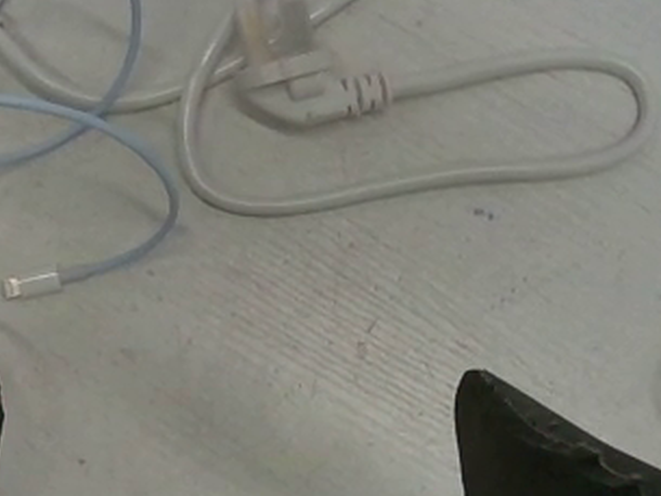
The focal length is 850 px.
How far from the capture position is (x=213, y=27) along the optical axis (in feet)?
0.989

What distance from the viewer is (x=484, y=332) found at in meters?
0.289

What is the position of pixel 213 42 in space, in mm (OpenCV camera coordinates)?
(-41, -72, 298)

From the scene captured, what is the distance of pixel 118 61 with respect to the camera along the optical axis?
30.2 centimetres

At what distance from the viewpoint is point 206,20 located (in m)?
0.306

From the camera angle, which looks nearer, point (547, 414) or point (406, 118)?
point (547, 414)

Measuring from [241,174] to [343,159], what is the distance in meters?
0.036

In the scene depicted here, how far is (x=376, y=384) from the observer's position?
0.284 metres

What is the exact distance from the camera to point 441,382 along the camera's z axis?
28.5 cm

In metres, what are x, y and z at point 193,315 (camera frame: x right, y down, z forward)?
(-0.047, 0.023, 0.286)

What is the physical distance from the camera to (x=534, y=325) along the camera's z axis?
0.951 ft

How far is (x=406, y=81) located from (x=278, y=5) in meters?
0.051

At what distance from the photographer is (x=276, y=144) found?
298 millimetres

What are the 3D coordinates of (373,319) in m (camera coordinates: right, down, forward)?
(0.014, 0.024, 0.288)

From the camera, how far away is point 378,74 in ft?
0.954

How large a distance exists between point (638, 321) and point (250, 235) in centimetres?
13.4

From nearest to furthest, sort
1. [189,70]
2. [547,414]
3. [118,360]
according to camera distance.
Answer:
[547,414] < [118,360] < [189,70]

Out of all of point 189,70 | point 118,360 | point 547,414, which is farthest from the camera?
point 189,70

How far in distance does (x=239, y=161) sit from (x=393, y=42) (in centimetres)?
6.9

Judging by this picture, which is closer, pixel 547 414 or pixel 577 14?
pixel 547 414

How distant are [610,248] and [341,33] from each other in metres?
0.119

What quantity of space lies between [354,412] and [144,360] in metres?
0.073
